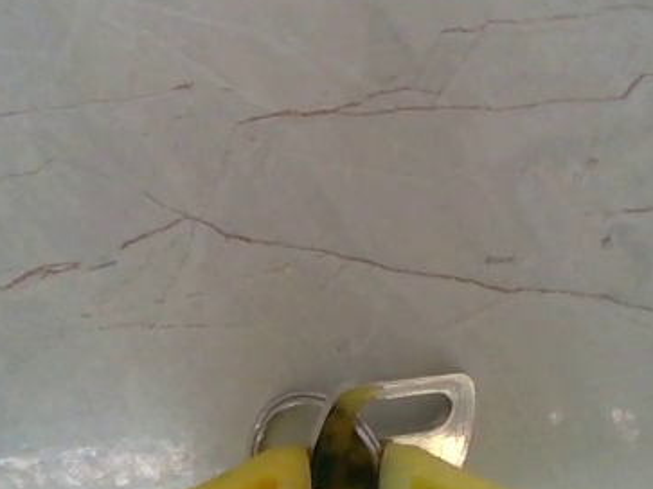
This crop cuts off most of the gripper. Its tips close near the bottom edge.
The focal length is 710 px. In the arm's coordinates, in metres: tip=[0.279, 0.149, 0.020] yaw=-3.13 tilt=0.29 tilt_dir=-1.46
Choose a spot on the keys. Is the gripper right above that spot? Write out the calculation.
Keys: at (344, 439)
Going straight down, the gripper lands at: (343, 476)
Offset right in the picture ≈ 0.000 m
Offset up in the picture ≈ 0.004 m
Picture right, in the arm's axes = (cos(yaw), sin(yaw)) = (cos(-3.13), sin(-3.13)) = (-1.000, -0.012)
Picture up, in the arm's axes = (-sin(yaw), cos(yaw)) = (0.012, -1.000)
Move = offset right * picture right + offset up * picture up = 0.000 * (-1.000, -0.012) + 0.004 * (0.012, -1.000) = (0.000, -0.004) m
New position = tip + move = (0.279, 0.149) + (0.000, -0.004) = (0.279, 0.145) m
Distance to move = sqrt(0.000^2 + (-0.004)^2) = 0.004 m
Lined up (within 0.02 m)? 0.004 < 0.02, so yes
